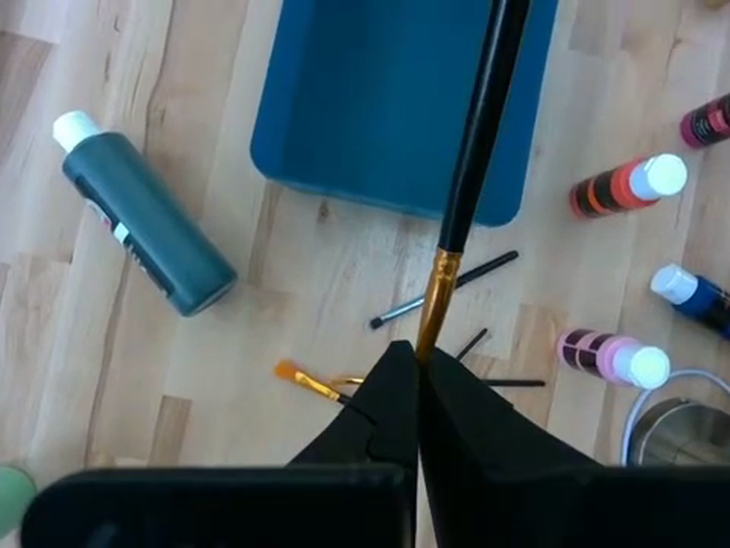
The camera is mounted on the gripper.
From the black-handled brush at column 479, row 107 to the large dark green bottle at column 145, row 221 it is 12.3 in.
Physically, the large dark green bottle is about 6.7 in in length.
The width of the large dark green bottle is 1.9 in.
